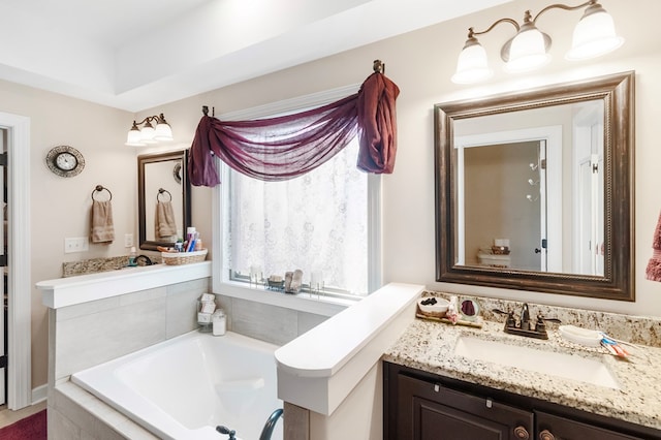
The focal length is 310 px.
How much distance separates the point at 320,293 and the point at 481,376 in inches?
46.9

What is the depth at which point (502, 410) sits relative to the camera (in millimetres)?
989

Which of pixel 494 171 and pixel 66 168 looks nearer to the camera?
pixel 494 171

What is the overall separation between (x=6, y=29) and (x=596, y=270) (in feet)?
11.7

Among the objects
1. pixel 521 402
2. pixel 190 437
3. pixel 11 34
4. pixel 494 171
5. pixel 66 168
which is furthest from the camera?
pixel 66 168

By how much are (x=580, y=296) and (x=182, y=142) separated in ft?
9.57

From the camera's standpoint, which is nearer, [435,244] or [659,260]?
[659,260]

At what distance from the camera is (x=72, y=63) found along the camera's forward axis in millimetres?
2311

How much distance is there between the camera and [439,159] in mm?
1649

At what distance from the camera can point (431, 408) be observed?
43.5 inches

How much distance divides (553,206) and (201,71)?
226 cm

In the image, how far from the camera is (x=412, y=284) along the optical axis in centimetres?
175

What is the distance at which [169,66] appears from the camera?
2.18m

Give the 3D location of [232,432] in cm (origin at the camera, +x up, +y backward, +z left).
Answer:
(-82, -120, 37)

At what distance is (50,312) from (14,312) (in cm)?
96

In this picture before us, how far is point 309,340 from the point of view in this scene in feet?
3.43

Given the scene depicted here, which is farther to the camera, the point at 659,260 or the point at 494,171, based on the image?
the point at 494,171

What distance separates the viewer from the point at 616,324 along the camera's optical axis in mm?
1293

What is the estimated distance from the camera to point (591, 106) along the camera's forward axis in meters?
1.36

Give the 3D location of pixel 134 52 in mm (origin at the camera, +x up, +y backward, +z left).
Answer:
(1290, -2402, 1505)

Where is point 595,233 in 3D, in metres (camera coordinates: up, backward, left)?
(-0.06, -1.37, -1.16)

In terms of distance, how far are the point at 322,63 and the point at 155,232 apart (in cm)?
212

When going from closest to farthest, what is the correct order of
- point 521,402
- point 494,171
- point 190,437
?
1. point 521,402
2. point 190,437
3. point 494,171
